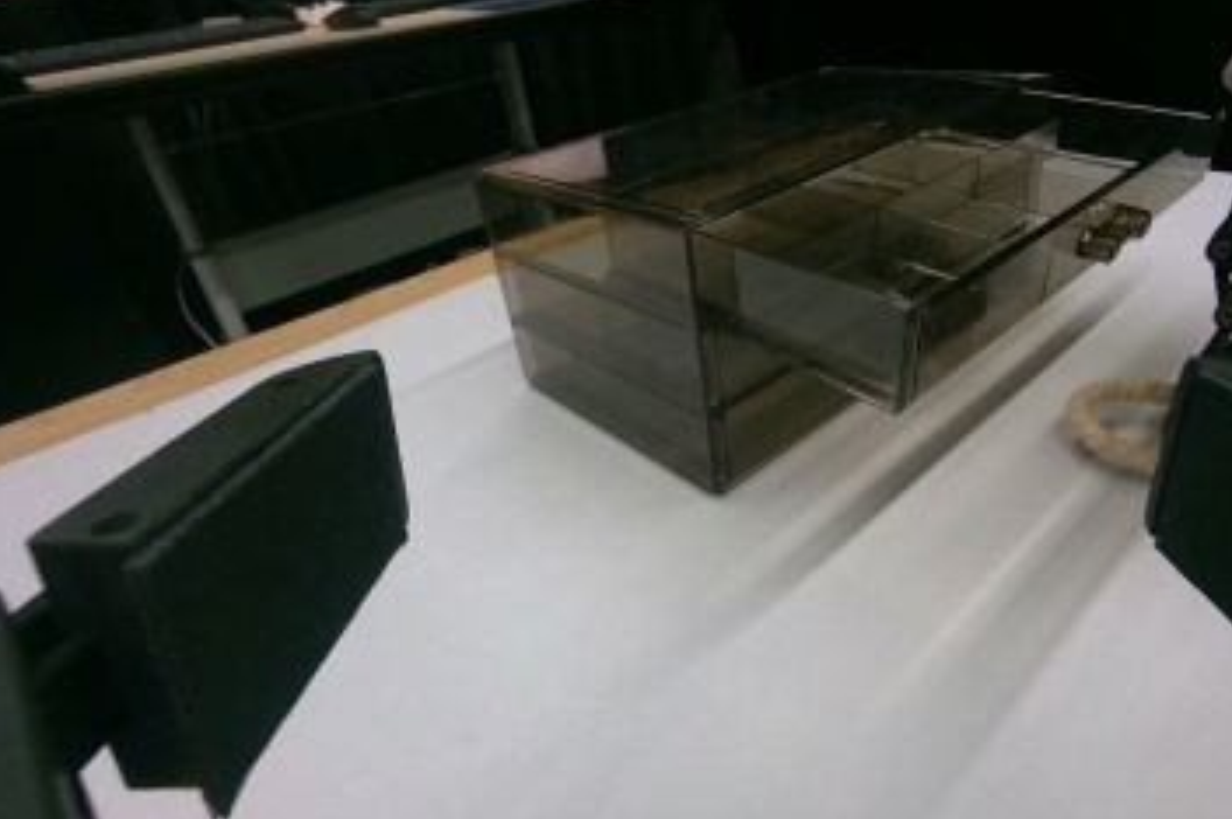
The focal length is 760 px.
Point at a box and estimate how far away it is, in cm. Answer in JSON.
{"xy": [806, 309], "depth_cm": 21.9}
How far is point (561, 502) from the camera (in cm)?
29.0
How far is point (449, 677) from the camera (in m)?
0.224
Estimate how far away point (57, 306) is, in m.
1.435
